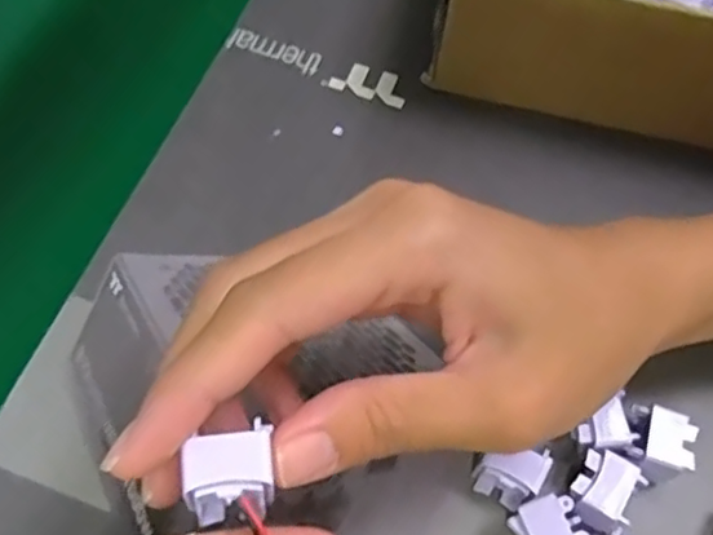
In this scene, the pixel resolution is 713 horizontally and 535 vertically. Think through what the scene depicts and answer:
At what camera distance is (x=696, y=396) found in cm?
27.7

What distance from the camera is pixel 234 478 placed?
0.166 m

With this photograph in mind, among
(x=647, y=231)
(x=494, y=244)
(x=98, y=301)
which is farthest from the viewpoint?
(x=98, y=301)

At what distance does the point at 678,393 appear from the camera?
27.8 cm

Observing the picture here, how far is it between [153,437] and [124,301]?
0.418 ft

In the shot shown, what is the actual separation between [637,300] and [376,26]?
0.206 meters

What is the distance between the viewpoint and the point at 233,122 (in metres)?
0.320

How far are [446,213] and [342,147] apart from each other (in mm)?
147

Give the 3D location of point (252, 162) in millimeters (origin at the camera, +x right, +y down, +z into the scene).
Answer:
(-42, -43, 311)

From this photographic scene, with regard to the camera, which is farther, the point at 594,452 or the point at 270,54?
the point at 270,54

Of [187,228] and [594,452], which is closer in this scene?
[594,452]

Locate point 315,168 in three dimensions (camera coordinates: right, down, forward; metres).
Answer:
(-0.017, -0.040, 0.313)

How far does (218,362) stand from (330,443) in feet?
0.113

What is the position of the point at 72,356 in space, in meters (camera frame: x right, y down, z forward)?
(-0.100, 0.031, 0.271)

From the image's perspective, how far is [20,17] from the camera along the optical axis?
1.283 feet

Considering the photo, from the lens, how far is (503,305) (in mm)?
184

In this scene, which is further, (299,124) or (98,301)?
(299,124)

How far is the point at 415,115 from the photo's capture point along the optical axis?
0.335 meters

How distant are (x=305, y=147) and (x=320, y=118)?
1.8 cm

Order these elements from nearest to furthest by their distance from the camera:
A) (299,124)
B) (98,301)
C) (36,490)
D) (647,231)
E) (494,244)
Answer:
(494,244) → (647,231) → (36,490) → (98,301) → (299,124)

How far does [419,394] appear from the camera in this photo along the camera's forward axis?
0.183 metres

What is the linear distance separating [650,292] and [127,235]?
0.187 metres

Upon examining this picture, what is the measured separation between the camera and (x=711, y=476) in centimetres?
26.5
